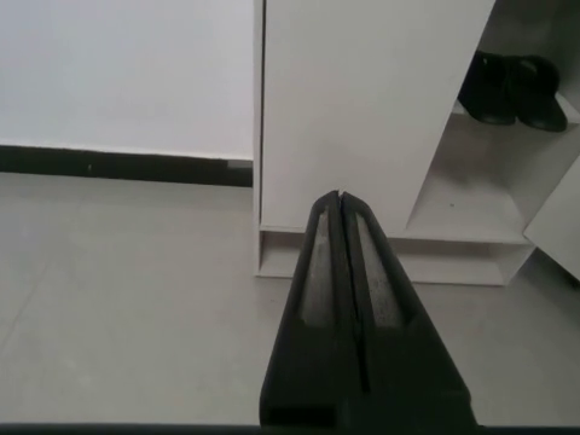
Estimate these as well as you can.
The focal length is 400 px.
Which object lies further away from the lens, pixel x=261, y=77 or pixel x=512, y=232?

pixel x=512, y=232

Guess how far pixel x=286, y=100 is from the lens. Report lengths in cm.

46.3 centimeters

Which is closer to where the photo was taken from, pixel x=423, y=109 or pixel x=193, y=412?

pixel x=423, y=109

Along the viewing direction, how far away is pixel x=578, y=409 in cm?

60.6 centimeters

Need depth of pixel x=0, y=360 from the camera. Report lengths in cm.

60.7 centimeters

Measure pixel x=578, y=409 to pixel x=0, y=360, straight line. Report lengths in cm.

89.7 centimeters

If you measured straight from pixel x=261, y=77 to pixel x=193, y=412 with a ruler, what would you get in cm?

46.4 centimeters

